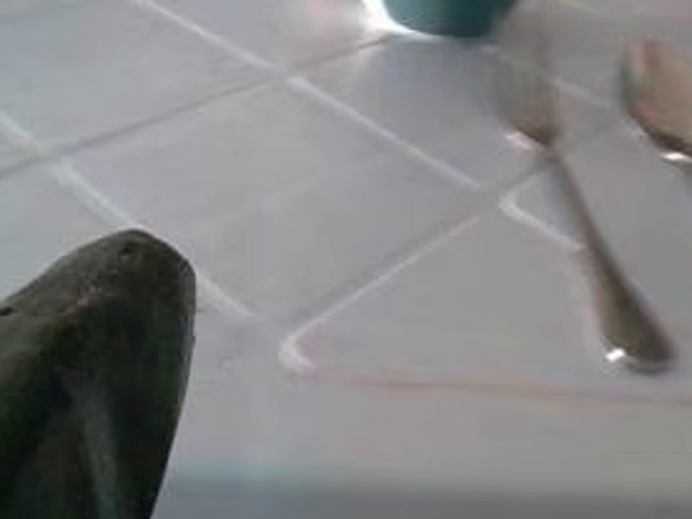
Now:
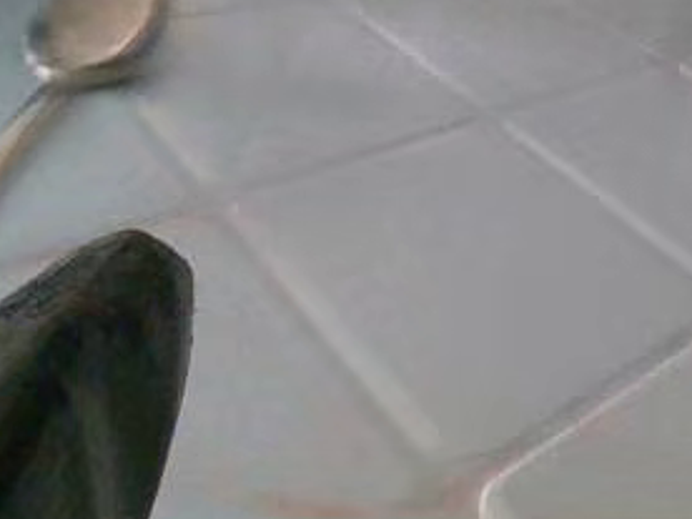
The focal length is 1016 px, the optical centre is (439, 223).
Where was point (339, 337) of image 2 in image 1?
out of view
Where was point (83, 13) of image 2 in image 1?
[667, 102]
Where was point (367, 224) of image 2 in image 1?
out of view
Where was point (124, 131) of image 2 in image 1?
out of view
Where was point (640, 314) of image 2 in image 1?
out of view
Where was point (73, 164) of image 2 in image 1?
out of view
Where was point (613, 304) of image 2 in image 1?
out of view
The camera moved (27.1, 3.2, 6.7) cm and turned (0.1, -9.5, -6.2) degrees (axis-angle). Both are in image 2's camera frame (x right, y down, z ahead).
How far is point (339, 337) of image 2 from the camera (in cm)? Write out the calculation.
Same point in image 1: out of view, so can't triangulate
Depth by eye ≈ 22.5 cm
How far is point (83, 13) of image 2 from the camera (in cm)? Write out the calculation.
Same point in image 1: (667, 102)
Lens distortion: small
Without the rotation = (667, 102) rotated by (-0.1, 9.5, 6.2) degrees = (865, 133)
Shift in x = 865 − 83 = 782 px
Pixels from centre = 865 − 439 = 426 px
Depth = (focal length × move right − pixels from centre × move ahead) / shift = (1016 × 27.1 − 426 × 6.7) / 782 = (27533.6 − 2854.2) / 782 = 24679.4 / 782 = 31.6 cm
